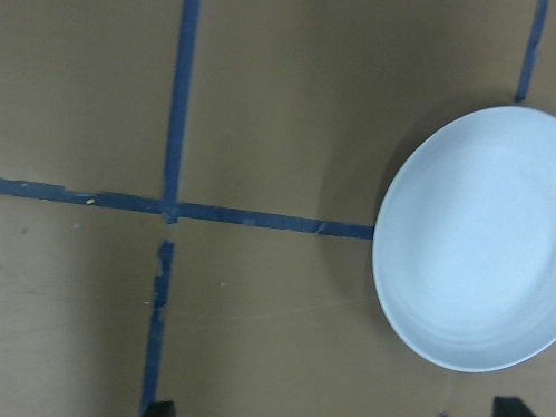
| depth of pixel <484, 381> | 43.5 cm |
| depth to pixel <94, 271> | 35.4 cm |
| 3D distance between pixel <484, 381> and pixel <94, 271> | 33.1 cm |
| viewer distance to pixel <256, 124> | 35.8 cm |
